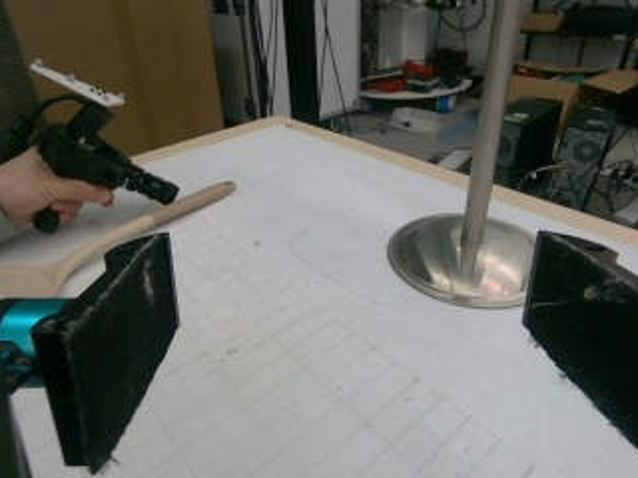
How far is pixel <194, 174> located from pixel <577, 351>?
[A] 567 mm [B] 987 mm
[A]
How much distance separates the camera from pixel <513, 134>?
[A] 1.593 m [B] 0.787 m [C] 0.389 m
[A]
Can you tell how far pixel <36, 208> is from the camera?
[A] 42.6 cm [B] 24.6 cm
[A]
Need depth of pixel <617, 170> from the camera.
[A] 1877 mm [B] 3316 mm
[A]
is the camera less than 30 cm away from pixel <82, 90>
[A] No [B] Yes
[A]
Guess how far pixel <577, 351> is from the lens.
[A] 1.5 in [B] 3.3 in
[B]
